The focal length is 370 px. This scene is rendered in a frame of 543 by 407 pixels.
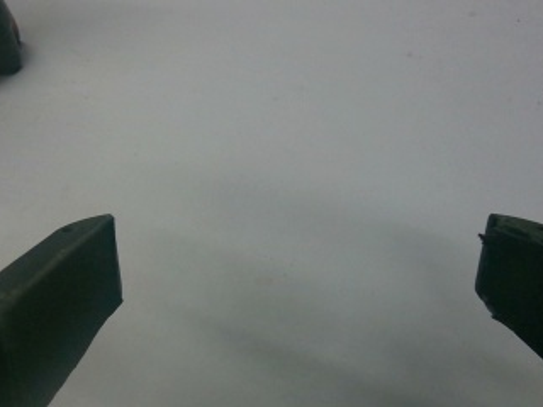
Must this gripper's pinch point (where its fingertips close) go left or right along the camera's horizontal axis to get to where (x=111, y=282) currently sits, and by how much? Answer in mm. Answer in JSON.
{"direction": "left", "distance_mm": 44}

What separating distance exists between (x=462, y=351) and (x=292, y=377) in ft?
0.17

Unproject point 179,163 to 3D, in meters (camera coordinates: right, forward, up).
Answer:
(-0.041, 0.160, 0.017)

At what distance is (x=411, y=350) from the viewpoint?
0.375 ft

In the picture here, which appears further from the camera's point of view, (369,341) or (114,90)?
(114,90)

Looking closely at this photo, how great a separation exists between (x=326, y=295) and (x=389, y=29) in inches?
6.07

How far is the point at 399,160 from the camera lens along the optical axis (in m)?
0.15

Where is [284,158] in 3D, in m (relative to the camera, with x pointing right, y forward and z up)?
(0.005, 0.158, 0.019)

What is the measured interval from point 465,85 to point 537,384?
0.13 metres

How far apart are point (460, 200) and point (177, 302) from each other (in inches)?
4.39

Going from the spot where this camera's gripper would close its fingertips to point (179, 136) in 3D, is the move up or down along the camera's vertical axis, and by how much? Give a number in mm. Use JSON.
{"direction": "up", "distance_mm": 39}

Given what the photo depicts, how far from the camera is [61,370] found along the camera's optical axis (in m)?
0.07

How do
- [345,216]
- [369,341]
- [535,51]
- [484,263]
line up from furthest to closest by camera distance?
[535,51], [345,216], [369,341], [484,263]

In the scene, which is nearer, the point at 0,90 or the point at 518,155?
the point at 518,155

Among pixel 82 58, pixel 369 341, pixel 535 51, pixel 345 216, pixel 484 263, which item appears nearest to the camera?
pixel 484 263

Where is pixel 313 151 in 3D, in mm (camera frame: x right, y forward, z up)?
(18, 159, 22)

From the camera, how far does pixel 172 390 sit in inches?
4.42

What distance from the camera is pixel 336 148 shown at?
0.16 meters

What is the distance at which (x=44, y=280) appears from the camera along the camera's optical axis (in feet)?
0.21

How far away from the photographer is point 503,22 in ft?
0.65

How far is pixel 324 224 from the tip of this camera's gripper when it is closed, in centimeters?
3.1

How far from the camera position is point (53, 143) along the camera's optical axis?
172 mm

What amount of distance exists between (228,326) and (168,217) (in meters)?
0.05

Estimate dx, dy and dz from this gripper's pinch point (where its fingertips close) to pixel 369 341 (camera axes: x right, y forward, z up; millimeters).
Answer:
(25, 4, -35)

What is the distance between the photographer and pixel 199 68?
194 mm

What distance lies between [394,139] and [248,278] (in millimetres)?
87

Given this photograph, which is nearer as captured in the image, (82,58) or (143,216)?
(143,216)
